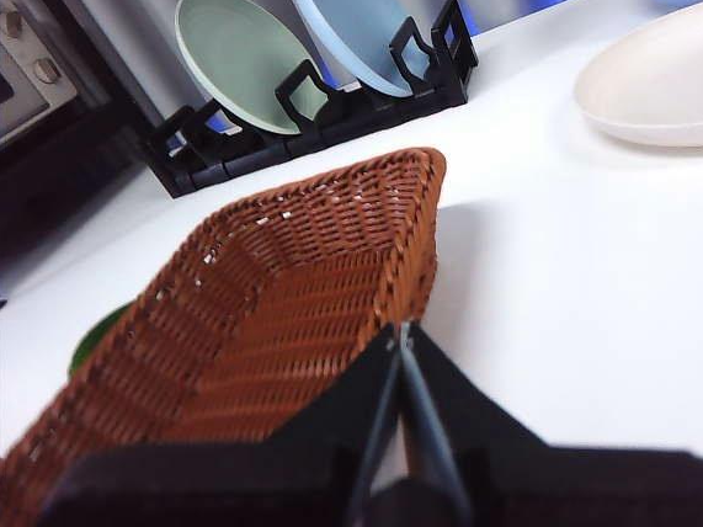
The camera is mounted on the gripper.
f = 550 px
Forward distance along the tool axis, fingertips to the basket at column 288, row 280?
About 24.4 cm
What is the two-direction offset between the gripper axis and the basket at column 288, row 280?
Left 8.0 cm, down 10.6 cm
